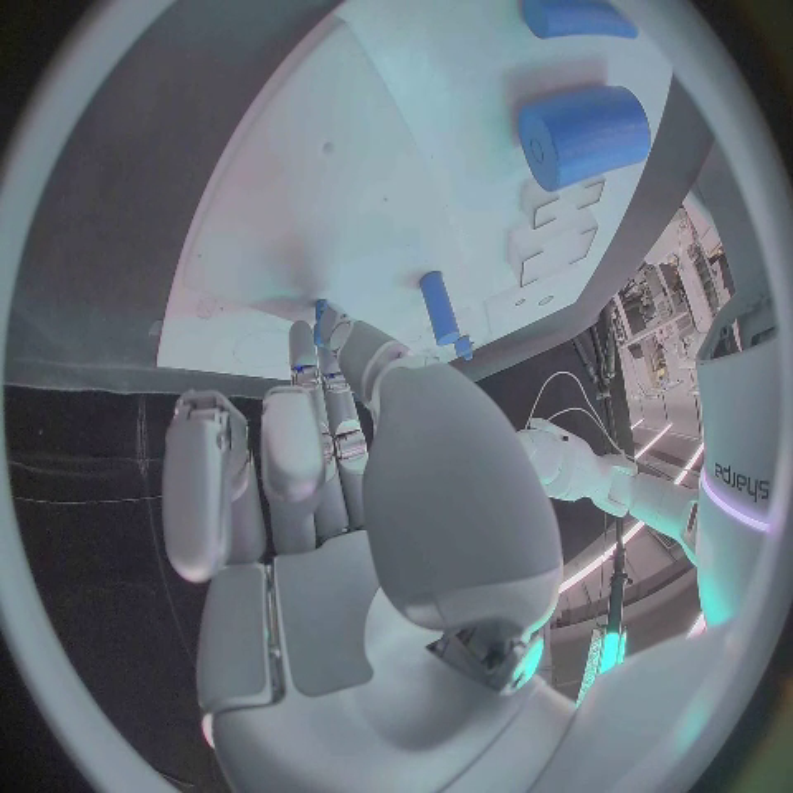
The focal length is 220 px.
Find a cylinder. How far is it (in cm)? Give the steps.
Position in the image: (438, 306)
Edge pixels: (429, 273), (450, 342)
Size in the image = √((450 − 429)² + (342 − 273)²) = 72 px
Actual size ≈ 4.2 cm
Distance from the camera = focal length × actual size ÷ size in the image = 220 × 4.2 ÷ 72 = 12.8 cm
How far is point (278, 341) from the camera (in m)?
0.179
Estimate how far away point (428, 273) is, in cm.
14.2
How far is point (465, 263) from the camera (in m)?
0.152
